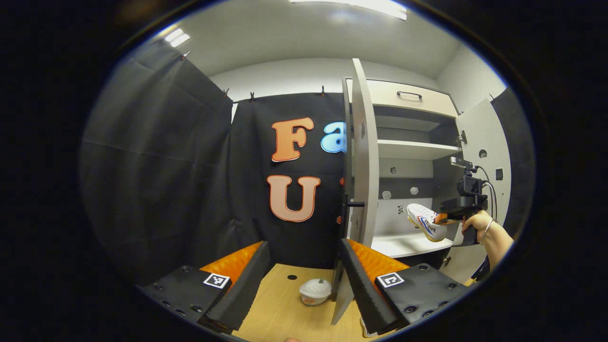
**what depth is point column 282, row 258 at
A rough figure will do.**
902 millimeters

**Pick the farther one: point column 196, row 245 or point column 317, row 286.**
point column 196, row 245

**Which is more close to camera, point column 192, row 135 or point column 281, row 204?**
point column 192, row 135

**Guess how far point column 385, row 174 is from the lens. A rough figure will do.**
651 millimeters

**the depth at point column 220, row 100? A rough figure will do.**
842 millimeters

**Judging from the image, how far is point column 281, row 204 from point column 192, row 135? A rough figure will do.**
719 millimeters

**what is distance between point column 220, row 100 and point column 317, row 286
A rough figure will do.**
1326 millimeters

